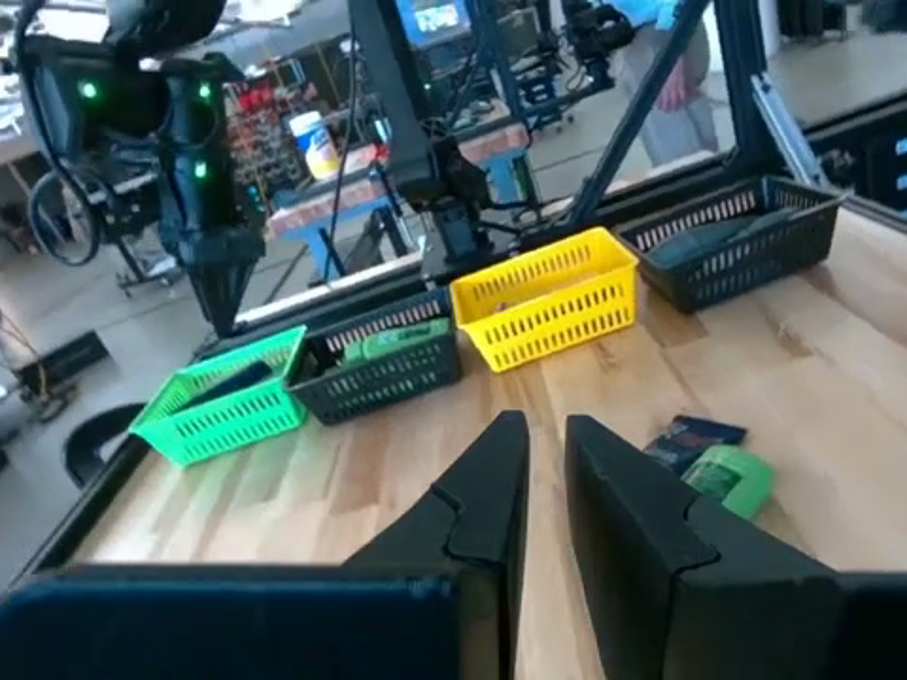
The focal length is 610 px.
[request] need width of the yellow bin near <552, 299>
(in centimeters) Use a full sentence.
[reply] The real-world width of the yellow bin near <552, 299> is close to 14.4 centimeters.
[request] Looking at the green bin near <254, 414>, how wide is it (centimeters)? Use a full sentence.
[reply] The green bin near <254, 414> measures 14.5 centimeters across.
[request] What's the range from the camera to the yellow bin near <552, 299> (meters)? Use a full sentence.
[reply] Along the camera's viewing axis, the yellow bin near <552, 299> is 0.488 meters out.
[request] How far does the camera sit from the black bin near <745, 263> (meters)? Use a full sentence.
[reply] Along the camera's viewing axis, the black bin near <745, 263> is 0.486 meters out.
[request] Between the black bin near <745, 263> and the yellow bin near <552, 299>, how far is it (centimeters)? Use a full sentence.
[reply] The distance from the yellow bin near <552, 299> to the black bin near <745, 263> is 15.6 centimeters.
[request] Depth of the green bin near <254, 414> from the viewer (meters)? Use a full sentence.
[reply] The estimated depth of the green bin near <254, 414> from the camera is 0.541 meters.
